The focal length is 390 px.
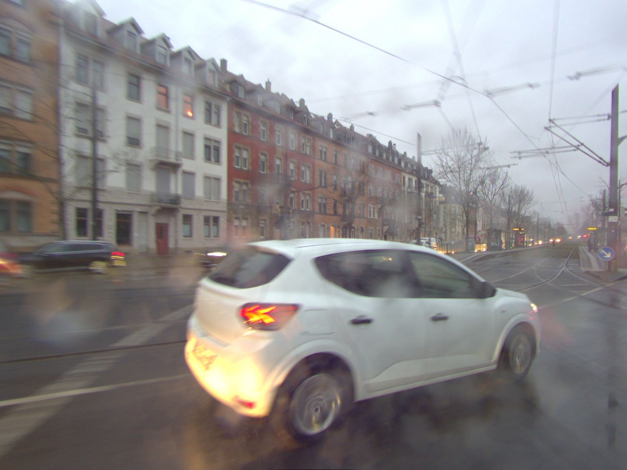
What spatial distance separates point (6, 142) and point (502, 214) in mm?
56519

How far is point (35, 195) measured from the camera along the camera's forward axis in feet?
82.3

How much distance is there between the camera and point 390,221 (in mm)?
18725

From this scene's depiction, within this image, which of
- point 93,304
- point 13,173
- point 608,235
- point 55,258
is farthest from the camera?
point 13,173

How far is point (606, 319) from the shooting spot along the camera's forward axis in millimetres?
16927

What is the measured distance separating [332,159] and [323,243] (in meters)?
53.8

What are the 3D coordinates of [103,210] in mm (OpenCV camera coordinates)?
(-15618, -1764, 28813)

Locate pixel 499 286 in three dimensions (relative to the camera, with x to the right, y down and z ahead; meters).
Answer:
(1.89, 0.50, 3.91)

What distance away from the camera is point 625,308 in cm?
1658

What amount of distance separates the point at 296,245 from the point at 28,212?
28803 mm

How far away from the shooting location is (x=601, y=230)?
56.8 ft

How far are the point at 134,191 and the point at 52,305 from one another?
24.5 m

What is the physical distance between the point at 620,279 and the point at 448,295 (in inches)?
706

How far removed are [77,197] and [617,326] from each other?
106 ft

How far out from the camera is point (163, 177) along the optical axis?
32.9 metres

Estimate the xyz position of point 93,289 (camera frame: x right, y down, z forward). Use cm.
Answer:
(-608, 145, 1070)

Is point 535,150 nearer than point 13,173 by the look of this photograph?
Yes

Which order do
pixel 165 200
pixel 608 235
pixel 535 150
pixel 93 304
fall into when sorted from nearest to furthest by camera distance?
pixel 93 304 < pixel 608 235 < pixel 535 150 < pixel 165 200

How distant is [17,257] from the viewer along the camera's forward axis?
42.2 feet

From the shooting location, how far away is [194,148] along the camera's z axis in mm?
35535

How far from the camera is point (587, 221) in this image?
693 inches

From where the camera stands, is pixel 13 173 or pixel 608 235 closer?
pixel 608 235

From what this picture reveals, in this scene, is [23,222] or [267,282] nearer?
[267,282]
